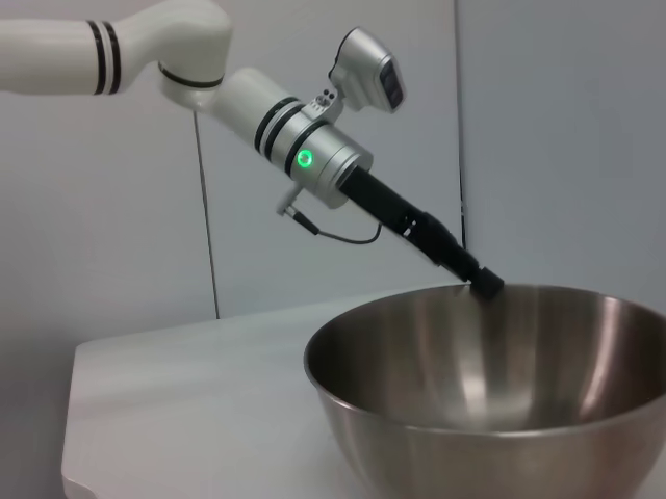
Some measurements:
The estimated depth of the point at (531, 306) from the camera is 0.474 meters.
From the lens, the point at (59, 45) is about 0.428 meters away.
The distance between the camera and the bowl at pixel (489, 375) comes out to 0.481 meters.
